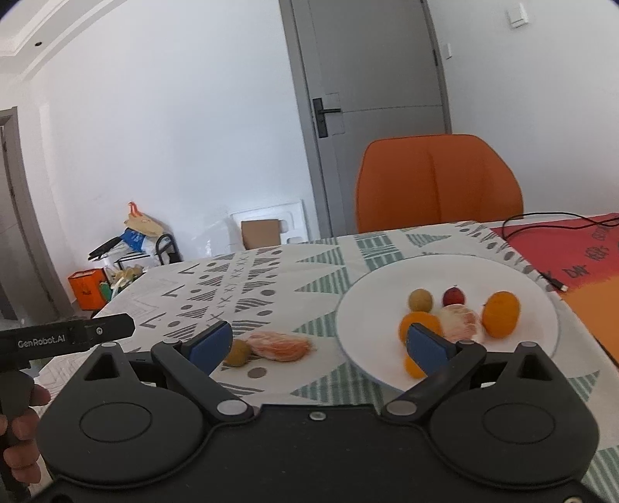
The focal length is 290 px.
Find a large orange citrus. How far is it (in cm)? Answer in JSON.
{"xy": [501, 313], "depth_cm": 20.6}
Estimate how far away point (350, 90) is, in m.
1.416
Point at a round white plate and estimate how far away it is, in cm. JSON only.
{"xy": [542, 310], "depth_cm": 19.6}
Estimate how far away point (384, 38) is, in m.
1.271
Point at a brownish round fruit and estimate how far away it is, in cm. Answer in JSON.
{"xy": [421, 300], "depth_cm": 26.6}
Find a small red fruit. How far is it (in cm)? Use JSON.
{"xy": [453, 296], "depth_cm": 26.4}
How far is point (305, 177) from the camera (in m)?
1.627
